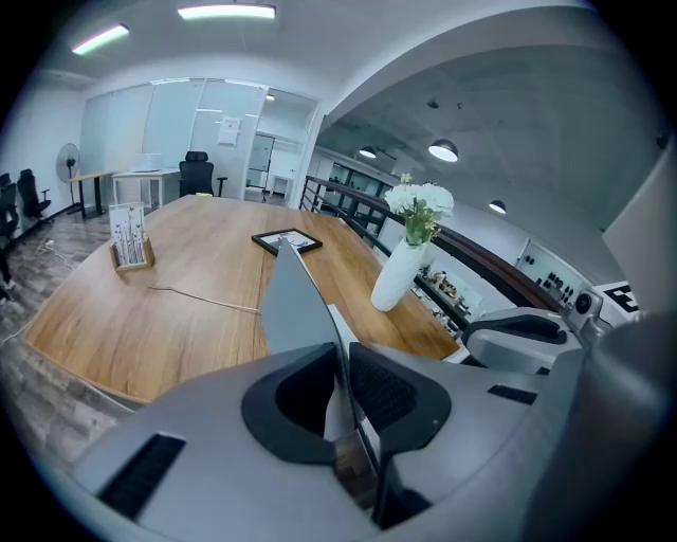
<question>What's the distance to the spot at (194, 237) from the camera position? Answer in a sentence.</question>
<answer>The depth is 0.4 metres.</answer>
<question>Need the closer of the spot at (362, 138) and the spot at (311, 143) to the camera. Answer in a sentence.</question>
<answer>The spot at (311, 143) is nearer.</answer>
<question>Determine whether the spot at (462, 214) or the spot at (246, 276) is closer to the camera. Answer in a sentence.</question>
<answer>It looks like the spot at (246, 276) is nearer.</answer>
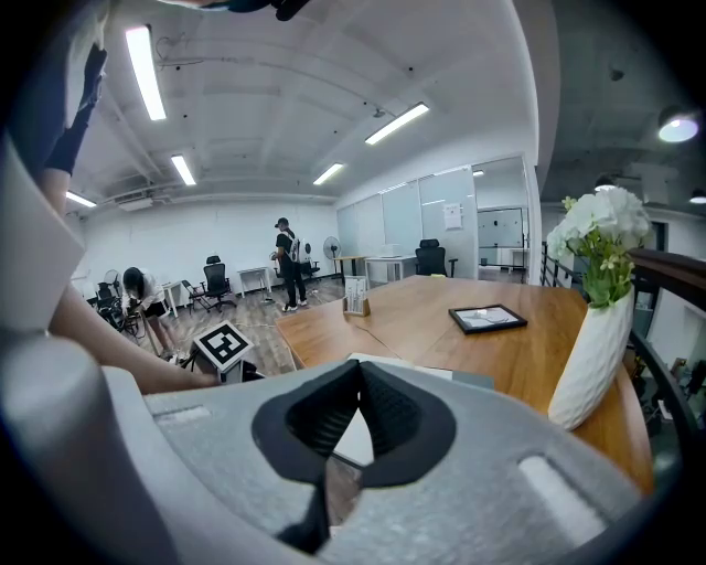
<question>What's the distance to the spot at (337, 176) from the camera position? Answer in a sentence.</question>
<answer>The depth is 4.7 metres.</answer>
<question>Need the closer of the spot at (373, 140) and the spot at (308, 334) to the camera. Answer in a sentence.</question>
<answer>The spot at (308, 334) is nearer.</answer>
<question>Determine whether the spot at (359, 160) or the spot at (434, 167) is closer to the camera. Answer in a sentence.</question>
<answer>It looks like the spot at (434, 167) is nearer.</answer>
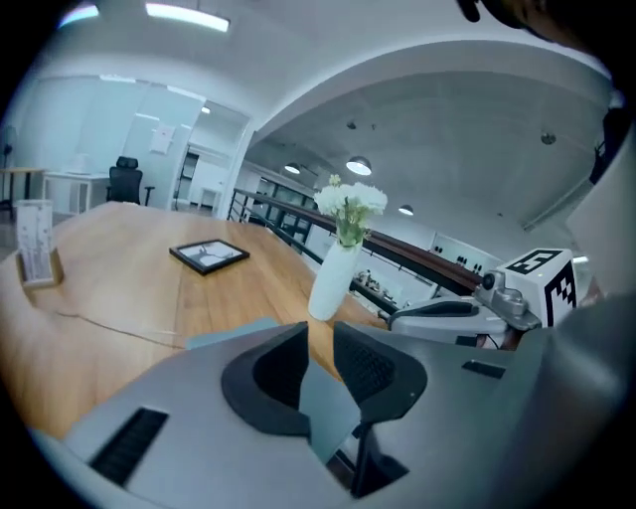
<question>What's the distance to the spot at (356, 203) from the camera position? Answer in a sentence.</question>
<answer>The depth is 0.2 metres.</answer>
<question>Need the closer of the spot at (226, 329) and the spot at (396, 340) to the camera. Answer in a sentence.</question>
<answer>The spot at (396, 340) is nearer.</answer>
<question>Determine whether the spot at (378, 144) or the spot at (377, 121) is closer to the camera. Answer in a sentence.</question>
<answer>It looks like the spot at (377, 121) is nearer.</answer>
